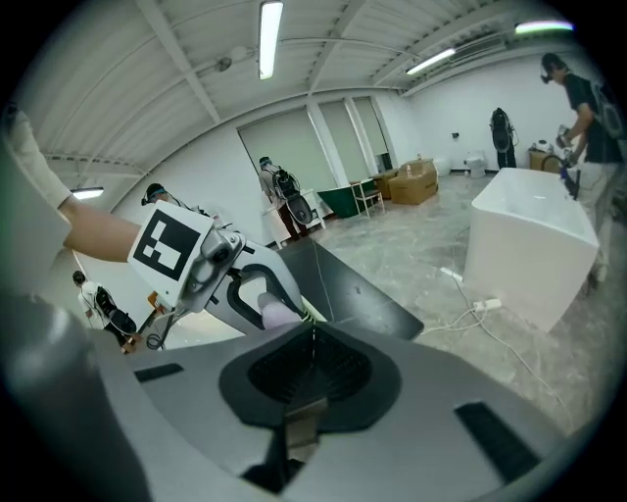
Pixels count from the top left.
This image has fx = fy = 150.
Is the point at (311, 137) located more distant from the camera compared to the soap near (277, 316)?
Yes.

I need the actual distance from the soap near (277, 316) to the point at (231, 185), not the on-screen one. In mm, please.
2942mm.

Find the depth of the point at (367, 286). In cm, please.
22.3cm.

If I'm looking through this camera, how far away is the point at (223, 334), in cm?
29.5cm.

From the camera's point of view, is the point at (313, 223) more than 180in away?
No.

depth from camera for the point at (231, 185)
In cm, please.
237.8cm.

